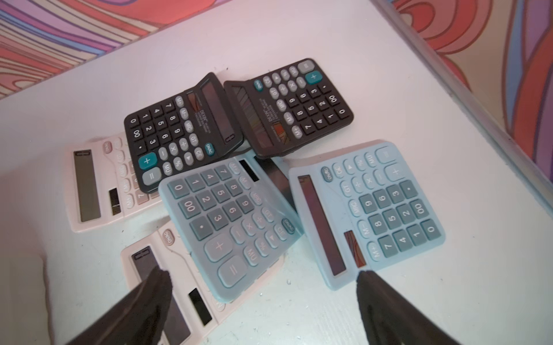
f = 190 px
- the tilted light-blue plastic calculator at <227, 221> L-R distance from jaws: 40 mm to the left
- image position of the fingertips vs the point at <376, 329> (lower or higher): higher
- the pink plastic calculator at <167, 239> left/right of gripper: left
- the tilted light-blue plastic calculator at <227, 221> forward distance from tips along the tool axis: 87 mm
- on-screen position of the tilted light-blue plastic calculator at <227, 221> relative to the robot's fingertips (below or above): above
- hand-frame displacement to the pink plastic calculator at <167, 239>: 120 mm to the left, 82 mm down, 110 mm forward
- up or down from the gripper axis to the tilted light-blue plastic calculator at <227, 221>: down
